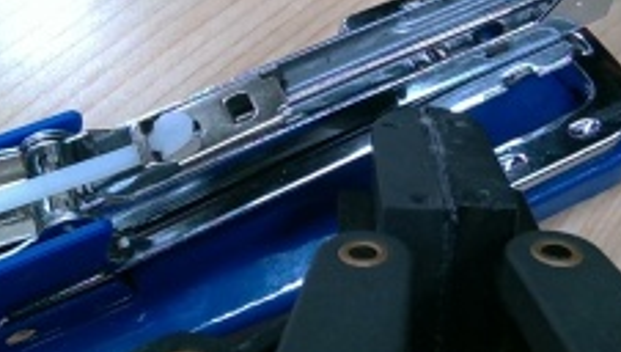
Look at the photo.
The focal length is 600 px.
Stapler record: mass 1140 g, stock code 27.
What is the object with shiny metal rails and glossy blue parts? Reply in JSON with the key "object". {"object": "stapler"}
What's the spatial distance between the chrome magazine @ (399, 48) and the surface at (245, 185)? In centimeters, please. 3.6 cm
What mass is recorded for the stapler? The stapler's recorded mass is 1140 g.
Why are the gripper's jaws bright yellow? They aren't yellow; they're black.
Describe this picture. A black gripper is positioned over an opened blue and chrome stapler lying on a light wood-grain surface.
